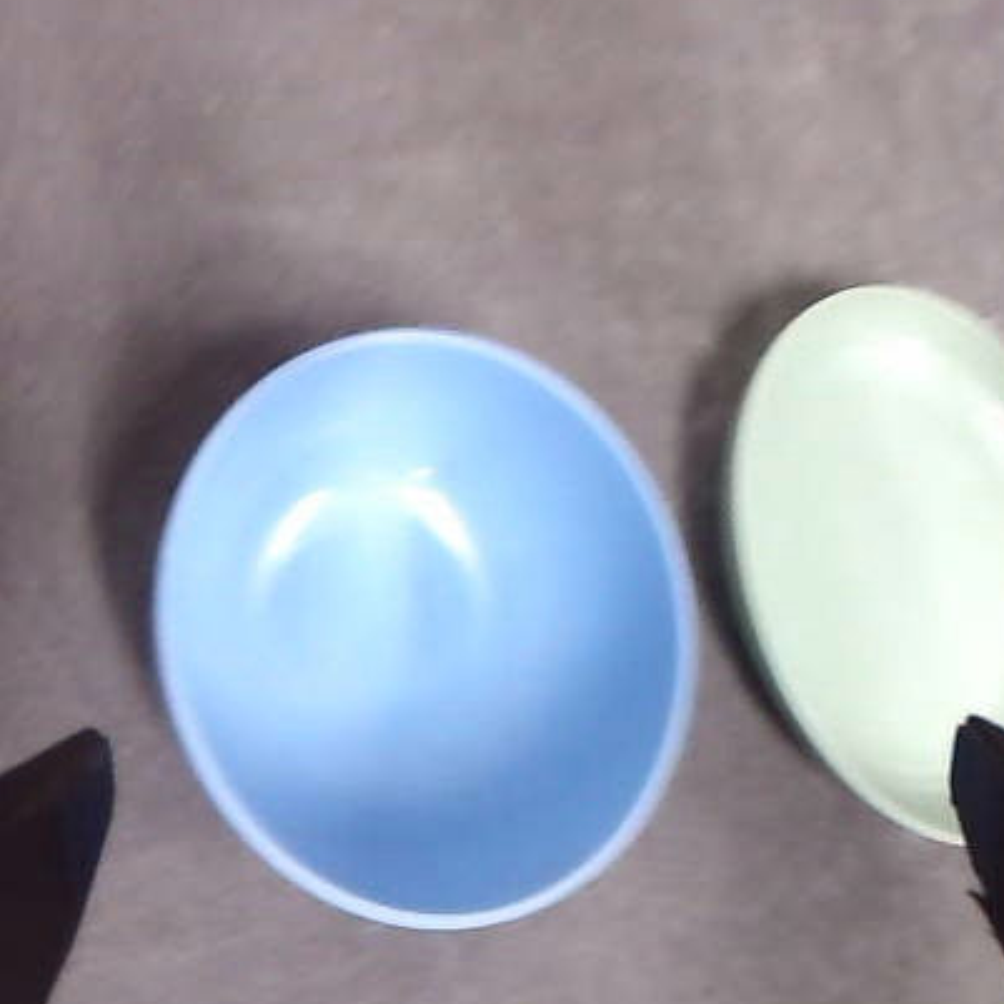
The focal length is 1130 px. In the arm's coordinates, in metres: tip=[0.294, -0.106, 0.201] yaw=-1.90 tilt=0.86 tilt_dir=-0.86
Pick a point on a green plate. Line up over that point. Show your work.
Green plate: pixel (925, 557)
Going straight down, the gripper lands at: (157, 844)
Gap right in the image ~ 0.271 m
Gap up in the image ~ 0.107 m
Image right, in the arm's axes = (cos(yaw), sin(yaw)) = (cos(-1.90), sin(-1.90)) = (-0.323, -0.946)
Image up, in the arm's axes = (-sin(yaw), cos(yaw)) = (0.946, -0.323)
Move = gap right * image right + gap up * image up = 0.271 * (-0.323, -0.946) + 0.107 * (0.946, -0.323) = (0.014, -0.291) m
Goal = tip + move = (0.294, -0.106) + (0.014, -0.291) = (0.308, -0.397) m
Distance to move = sqrt(0.014**2 + (-0.291)**2) = 0.291 m
Lined up before moving (within 0.02 m)? 0.291 >= 0.02, so no
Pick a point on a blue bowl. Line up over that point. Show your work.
Blue bowl: pixel (426, 624)
Going straight down, the gripper lands at: (157, 844)
Gap right in the image ~ 0.064 m
Gap up in the image ~ 0.058 m
Image right, in the arm's axes = (cos(yaw), sin(yaw)) = (cos(-1.90), sin(-1.90)) = (-0.323, -0.946)
Image up, in the arm's axes = (-sin(yaw), cos(yaw)) = (0.946, -0.323)
Move = gap right * image right + gap up * image up = 0.064 * (-0.323, -0.946) + 0.058 * (0.946, -0.323) = (0.034, -0.079) m
Goal = tip + move = (0.294, -0.106) + (0.034, -0.079) = (0.328, -0.185) m
Distance to move = sqrt(0.034**2 + (-0.079)**2) = 0.086 m
Lined up before moving (within 0.02 m)? 0.086 >= 0.02, so no
